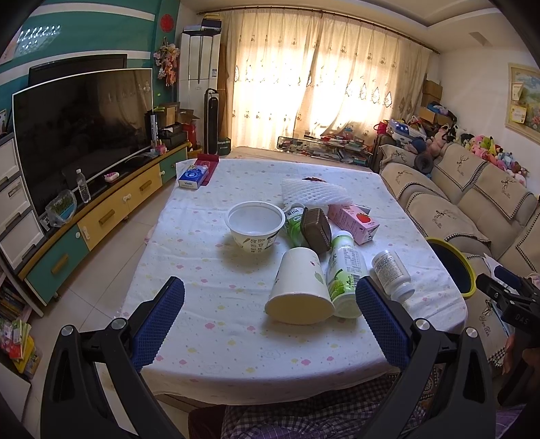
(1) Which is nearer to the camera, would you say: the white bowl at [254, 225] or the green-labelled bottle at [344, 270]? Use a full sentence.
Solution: Between the white bowl at [254, 225] and the green-labelled bottle at [344, 270], the one closer to the camera is the green-labelled bottle.
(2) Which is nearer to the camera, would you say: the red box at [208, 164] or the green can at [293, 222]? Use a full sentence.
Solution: Between the red box at [208, 164] and the green can at [293, 222], the one closer to the camera is the green can.
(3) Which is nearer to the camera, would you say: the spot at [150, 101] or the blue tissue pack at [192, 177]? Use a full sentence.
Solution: Between the spot at [150, 101] and the blue tissue pack at [192, 177], the one closer to the camera is the blue tissue pack at [192, 177].
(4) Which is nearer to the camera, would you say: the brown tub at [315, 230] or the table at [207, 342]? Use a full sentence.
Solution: Between the brown tub at [315, 230] and the table at [207, 342], the one closer to the camera is the table.
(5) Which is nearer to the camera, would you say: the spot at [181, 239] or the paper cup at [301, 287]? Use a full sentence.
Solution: Between the spot at [181, 239] and the paper cup at [301, 287], the one closer to the camera is the paper cup at [301, 287].
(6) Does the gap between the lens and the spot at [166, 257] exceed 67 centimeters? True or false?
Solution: false
